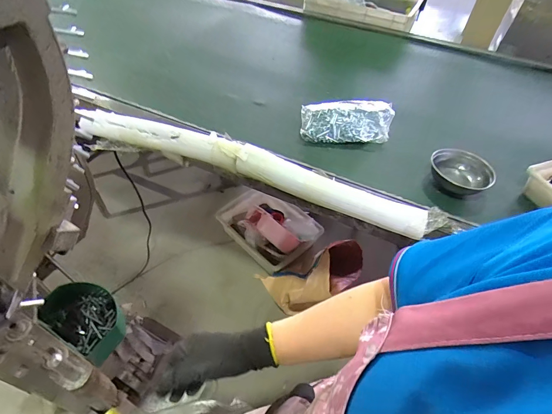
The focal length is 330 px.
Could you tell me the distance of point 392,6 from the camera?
176.2 centimetres

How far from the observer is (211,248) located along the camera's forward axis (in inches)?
69.03

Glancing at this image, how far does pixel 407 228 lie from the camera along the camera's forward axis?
2.487 ft

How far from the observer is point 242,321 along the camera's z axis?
5.303ft

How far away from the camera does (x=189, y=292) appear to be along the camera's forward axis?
5.378ft

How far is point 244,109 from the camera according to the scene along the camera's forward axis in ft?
3.36

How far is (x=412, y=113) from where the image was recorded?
1.34 meters

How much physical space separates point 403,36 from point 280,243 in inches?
47.51

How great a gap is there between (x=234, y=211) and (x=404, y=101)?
1.04m

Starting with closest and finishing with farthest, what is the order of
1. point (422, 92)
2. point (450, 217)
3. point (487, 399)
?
point (487, 399), point (450, 217), point (422, 92)

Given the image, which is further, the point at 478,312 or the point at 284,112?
the point at 284,112

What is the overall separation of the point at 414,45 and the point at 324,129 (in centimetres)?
91.8

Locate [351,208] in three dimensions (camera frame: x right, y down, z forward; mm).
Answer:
(181, 4, 793)

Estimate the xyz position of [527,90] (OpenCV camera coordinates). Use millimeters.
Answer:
(946, -441, 1241)

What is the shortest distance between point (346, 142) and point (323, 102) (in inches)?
5.43

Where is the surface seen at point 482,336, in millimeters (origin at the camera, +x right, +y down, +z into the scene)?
(120, 75, 191)

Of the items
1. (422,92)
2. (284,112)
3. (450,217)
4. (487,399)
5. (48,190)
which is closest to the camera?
(487,399)

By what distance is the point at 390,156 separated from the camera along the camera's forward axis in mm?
993

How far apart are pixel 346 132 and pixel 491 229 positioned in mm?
724

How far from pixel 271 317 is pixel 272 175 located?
39.63 inches

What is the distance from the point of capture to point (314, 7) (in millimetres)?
1641

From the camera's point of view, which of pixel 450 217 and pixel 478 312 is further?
pixel 450 217

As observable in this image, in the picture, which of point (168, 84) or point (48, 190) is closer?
point (48, 190)
